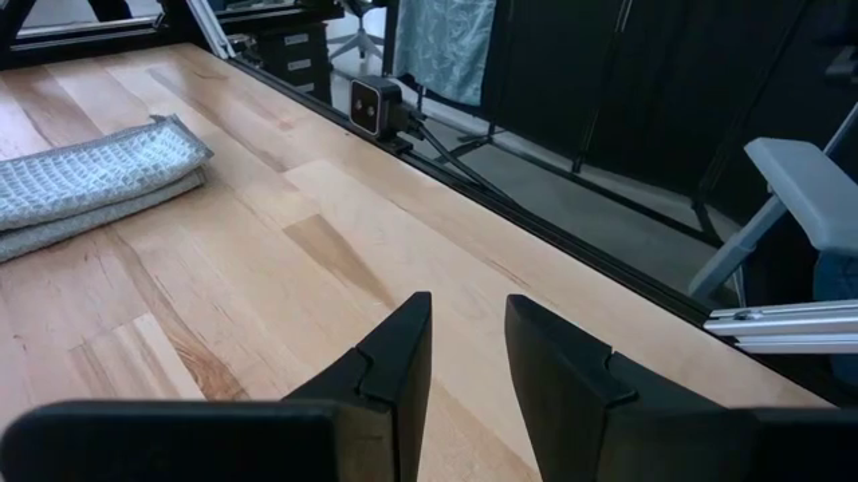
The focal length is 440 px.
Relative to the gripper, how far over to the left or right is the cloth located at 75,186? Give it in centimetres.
28.7 centimetres to the left or so.
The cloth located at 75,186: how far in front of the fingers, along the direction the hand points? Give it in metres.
About 0.231 metres, forward only.
